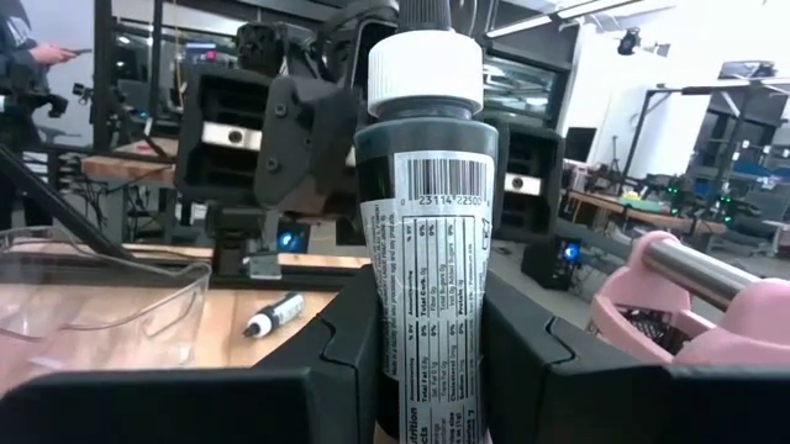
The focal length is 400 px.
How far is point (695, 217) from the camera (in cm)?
294.1
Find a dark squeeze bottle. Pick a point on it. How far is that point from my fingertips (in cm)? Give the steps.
Where the fingertips would meet: pixel (431, 287), depth ~ 10.9 cm
Dark squeeze bottle: pixel (427, 248), depth ~ 7.9 cm
Forward = object depth - fingertip depth = 7.9 - 10.9 = -3.0 cm
Right of the fingertips ~ -0.4 cm
Down from the fingertips ~ -1.3 cm
Distance = sqrt(forward**2 + right**2 + down**2) = sqrt((-3.0)**2 + (-0.4)**2 + (-1.3)**2) = 3.3 cm
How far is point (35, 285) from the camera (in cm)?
55.7
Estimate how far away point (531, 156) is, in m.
0.216
